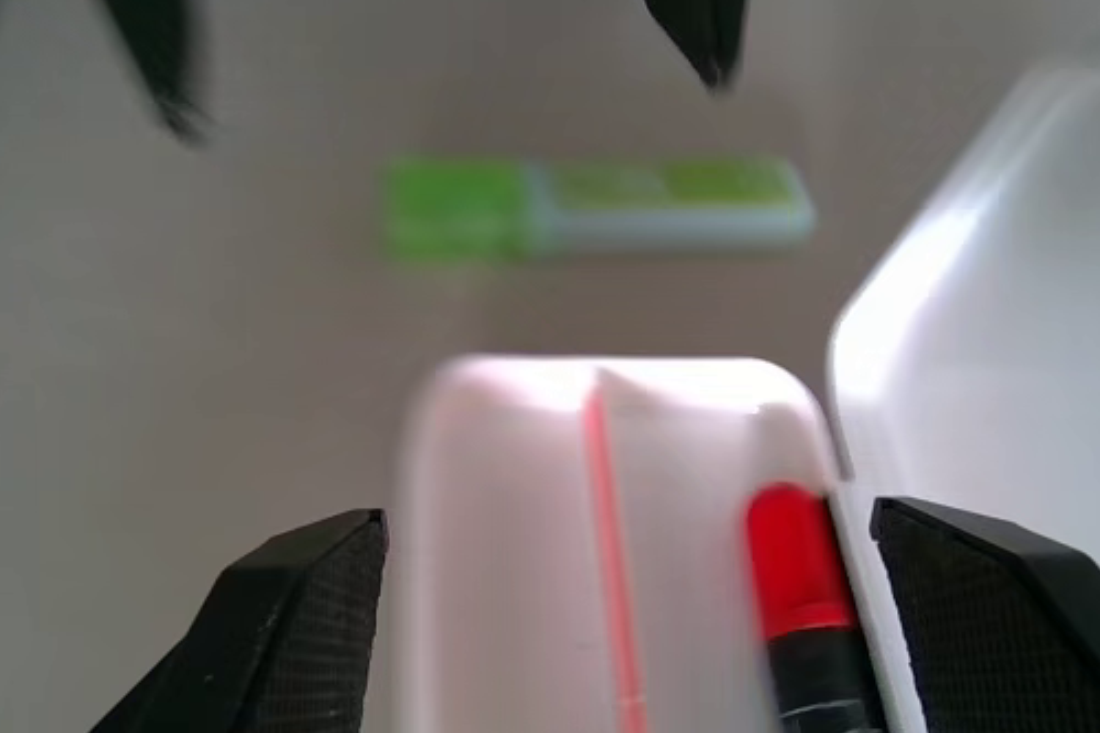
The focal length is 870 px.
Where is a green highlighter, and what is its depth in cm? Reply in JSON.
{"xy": [452, 208], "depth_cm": 21.3}
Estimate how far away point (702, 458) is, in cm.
19.4
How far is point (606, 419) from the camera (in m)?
0.190
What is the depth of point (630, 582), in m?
0.181
